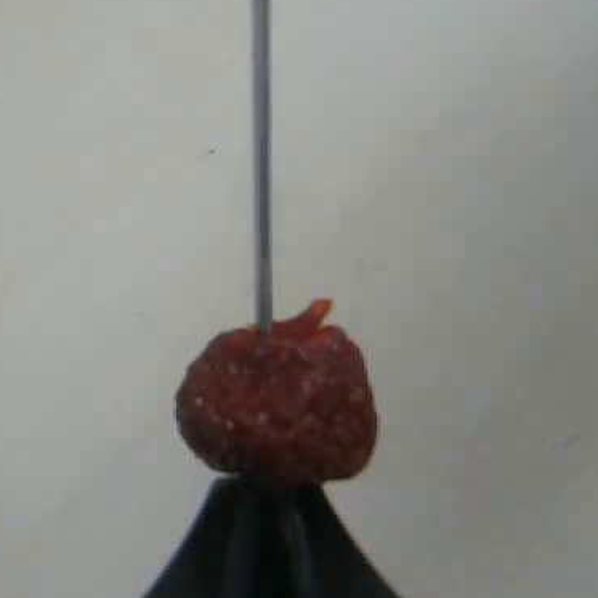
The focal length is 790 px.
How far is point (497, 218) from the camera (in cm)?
22.3
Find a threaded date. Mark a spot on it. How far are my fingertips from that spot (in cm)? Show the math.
Where the fingertips would meet: pixel (267, 535), depth ≈ 12.0 cm
Threaded date: pixel (276, 406), depth ≈ 10.4 cm
Ahead = object depth - fingertip depth = 10.4 - 12.0 = -1.6 cm
Right of the fingertips ≈ 0.1 cm
Down from the fingertips ≈ -2.1 cm
Total distance = √(ahead² + right² + down²) = √((-1.6)² + 0.1² + (-2.1)²) = 2.6 cm
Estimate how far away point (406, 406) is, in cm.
23.1
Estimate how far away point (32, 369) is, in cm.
27.5
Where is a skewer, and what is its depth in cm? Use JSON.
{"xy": [260, 137], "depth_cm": 24.4}
